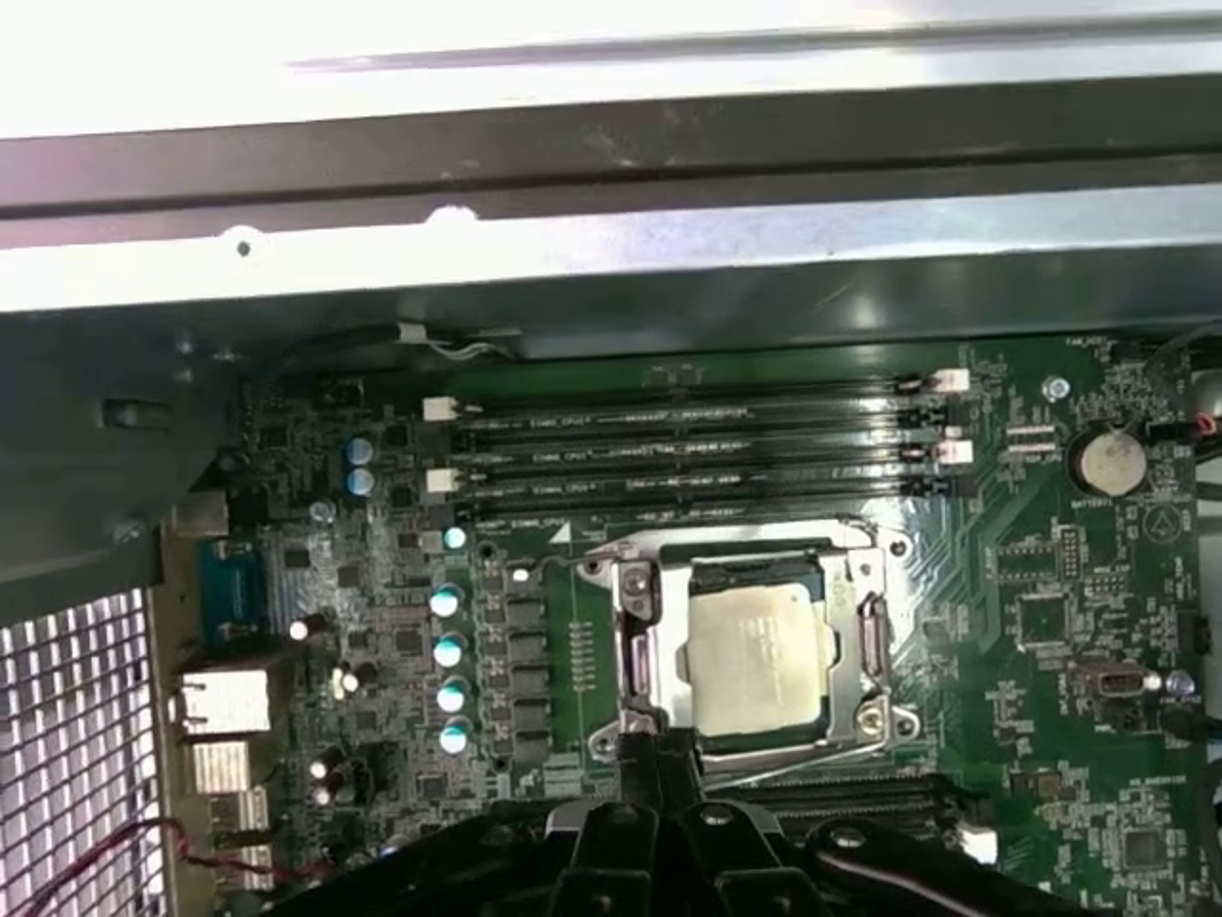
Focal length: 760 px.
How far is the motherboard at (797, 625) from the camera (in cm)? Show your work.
True size ≈ 30.4 cm
Edges: (207, 625), (1203, 625)
Size in pixels = 1203 − 207 = 996 px
Distance from the camera = focal length × true size ÷ size in pixels = 760 × 30.4 ÷ 996 = 23.2 cm
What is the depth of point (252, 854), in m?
0.219
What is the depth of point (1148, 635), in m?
0.236
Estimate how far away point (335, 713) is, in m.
0.234
